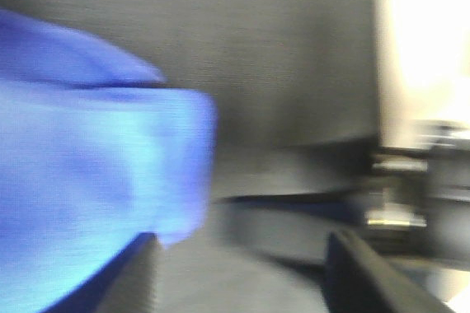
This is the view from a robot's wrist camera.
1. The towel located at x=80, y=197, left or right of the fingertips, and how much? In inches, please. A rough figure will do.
Left by 3in.
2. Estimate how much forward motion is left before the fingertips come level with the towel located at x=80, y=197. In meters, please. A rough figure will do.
Roughly 0.07m.
